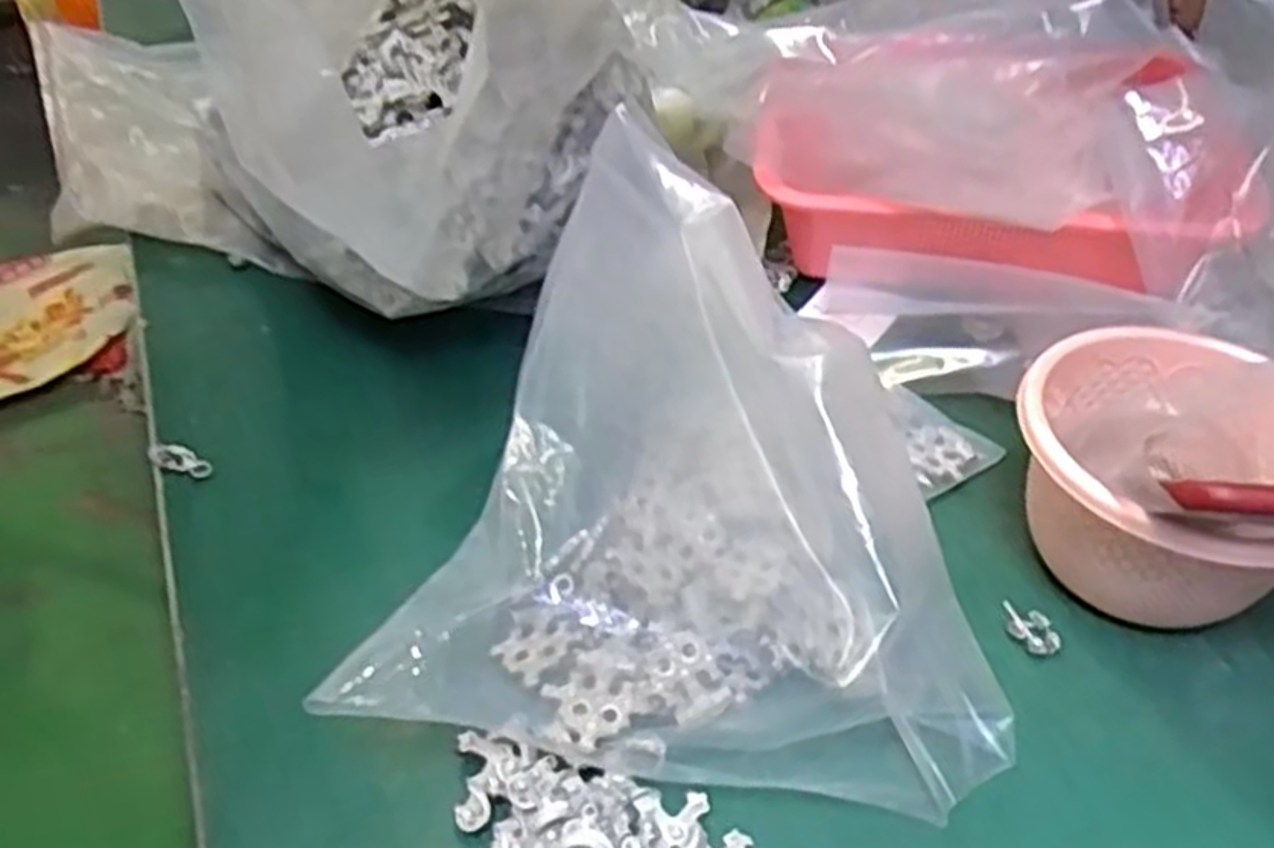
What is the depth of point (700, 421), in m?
0.430
